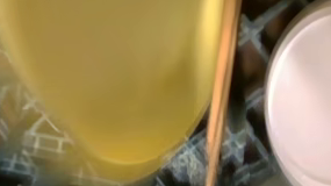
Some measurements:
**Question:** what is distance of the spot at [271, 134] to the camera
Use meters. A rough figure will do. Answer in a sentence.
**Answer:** The z-distance from the camera to the spot at [271, 134] is 0.20 m.

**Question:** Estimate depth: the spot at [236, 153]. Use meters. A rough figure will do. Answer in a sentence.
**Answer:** The camera sees the spot at [236, 153] at a depth of 0.26 m.

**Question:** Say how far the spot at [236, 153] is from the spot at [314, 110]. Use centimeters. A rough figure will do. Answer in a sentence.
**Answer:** The segment joining the spot at [236, 153] and the spot at [314, 110] has a length of 9 cm.

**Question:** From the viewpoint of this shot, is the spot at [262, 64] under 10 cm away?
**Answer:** Nope

